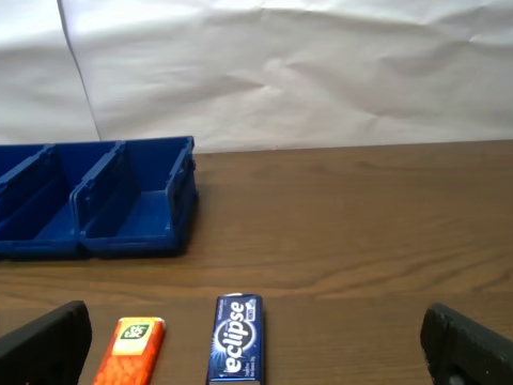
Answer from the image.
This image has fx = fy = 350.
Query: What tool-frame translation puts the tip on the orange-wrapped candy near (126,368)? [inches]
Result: 3.8 left, 6.1 down, 3.4 forward
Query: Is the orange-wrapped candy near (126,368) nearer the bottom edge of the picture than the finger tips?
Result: yes
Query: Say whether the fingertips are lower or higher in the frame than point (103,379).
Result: higher
